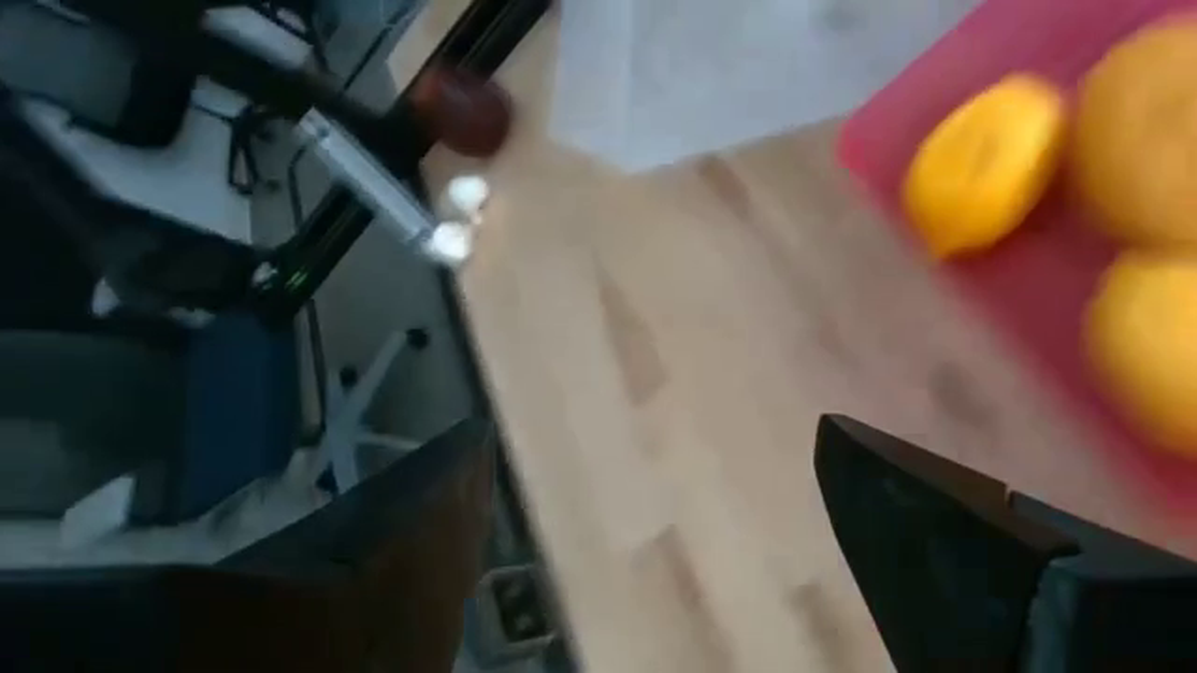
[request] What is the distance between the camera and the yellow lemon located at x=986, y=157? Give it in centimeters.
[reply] ~23 centimeters
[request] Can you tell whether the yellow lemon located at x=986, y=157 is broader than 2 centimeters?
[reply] Yes
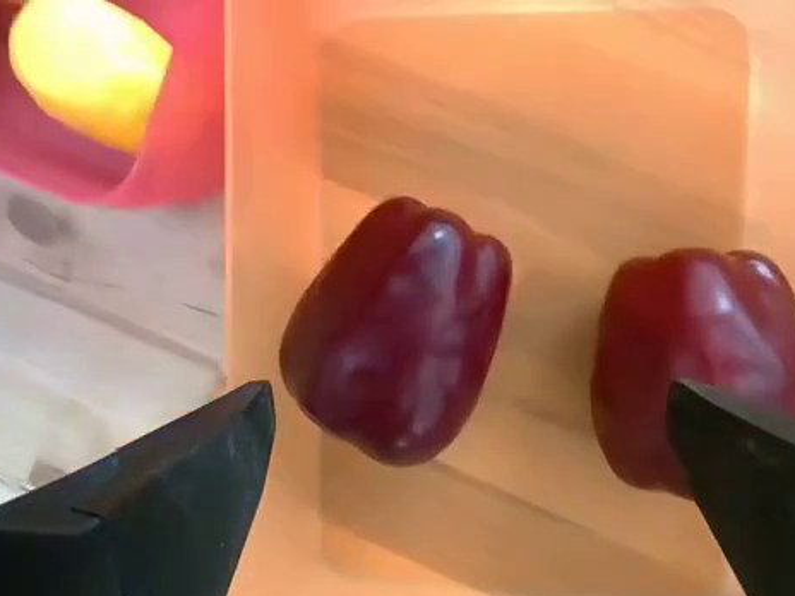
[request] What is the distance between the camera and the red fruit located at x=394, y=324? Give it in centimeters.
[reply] ~17 centimeters
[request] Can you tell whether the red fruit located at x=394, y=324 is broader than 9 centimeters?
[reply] No
